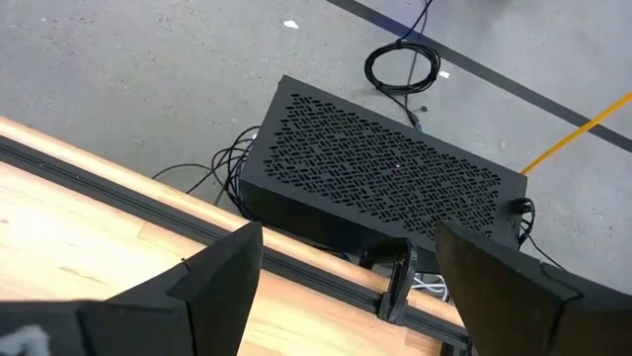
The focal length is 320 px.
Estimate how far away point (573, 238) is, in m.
1.440
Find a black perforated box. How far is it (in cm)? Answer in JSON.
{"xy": [352, 181], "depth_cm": 64.6}
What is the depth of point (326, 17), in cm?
142.4
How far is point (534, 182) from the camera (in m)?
1.467
